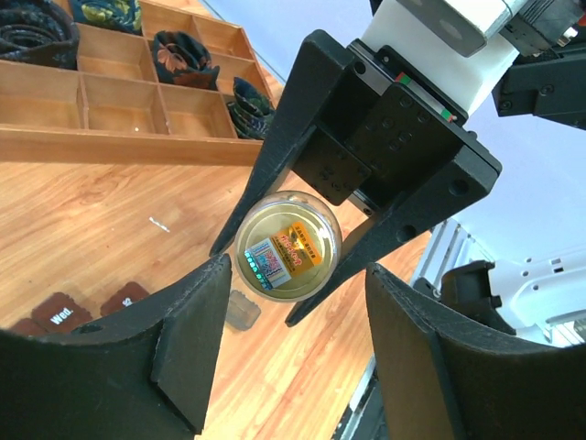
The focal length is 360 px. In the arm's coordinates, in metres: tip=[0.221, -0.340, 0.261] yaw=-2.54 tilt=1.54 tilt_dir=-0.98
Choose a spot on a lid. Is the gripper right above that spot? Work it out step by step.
Lid: at (288, 244)
Going straight down, the gripper lands at: (296, 267)
Error right in the image ~ -0.011 m
Error up in the image ~ 0.000 m
Image right, in the arm's axes = (cos(yaw), sin(yaw)) = (cos(-2.54), sin(-2.54)) = (-0.824, -0.566)
Image up, in the arm's axes = (-sin(yaw), cos(yaw)) = (0.566, -0.824)
Move = error right * image right + error up * image up = -0.011 * (-0.824, -0.566) + 0.000 * (0.566, -0.824) = (0.009, 0.006) m
Goal = tip + move = (0.221, -0.340) + (0.009, 0.006) = (0.230, -0.334) m
Distance to move = sqrt(0.009**2 + 0.006**2) = 0.011 m
Lined up (within 0.02 m)? 0.011 < 0.02, so yes
